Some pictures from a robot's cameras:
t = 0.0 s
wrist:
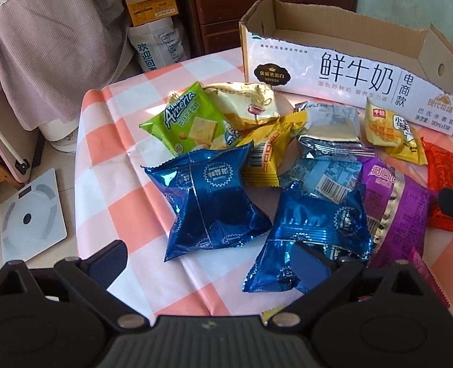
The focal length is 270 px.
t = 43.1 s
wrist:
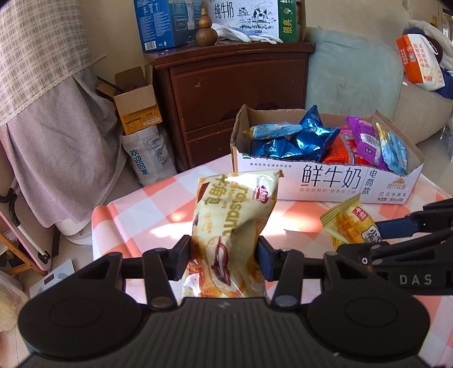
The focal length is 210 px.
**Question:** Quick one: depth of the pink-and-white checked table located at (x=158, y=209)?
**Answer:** Approx. 30.1 cm.

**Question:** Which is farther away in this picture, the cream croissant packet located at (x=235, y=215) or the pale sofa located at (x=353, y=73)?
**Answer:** The pale sofa.

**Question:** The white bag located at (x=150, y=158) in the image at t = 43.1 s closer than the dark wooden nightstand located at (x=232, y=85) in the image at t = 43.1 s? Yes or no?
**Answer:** No.

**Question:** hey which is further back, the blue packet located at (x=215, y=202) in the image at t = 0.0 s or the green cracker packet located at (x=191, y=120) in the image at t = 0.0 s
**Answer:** The green cracker packet.

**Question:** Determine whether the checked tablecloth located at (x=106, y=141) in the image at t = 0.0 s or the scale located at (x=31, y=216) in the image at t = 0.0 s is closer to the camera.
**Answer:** The checked tablecloth.

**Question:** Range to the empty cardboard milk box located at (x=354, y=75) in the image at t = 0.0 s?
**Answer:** Approx. 24.4 cm.

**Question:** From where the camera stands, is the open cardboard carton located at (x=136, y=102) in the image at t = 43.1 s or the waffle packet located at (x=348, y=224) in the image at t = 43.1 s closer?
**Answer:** The waffle packet.

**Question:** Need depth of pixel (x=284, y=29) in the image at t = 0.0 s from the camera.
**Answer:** Approx. 39.7 cm.

